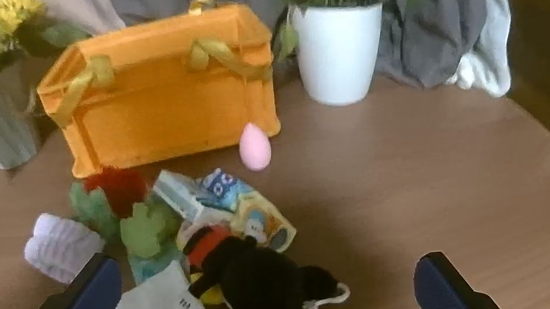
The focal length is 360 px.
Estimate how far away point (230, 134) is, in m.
0.468
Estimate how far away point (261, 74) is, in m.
0.417
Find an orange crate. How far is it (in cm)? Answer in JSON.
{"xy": [160, 110], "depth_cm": 42.2}
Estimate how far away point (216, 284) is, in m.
0.272
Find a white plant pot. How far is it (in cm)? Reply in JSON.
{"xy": [337, 39], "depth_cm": 46.5}
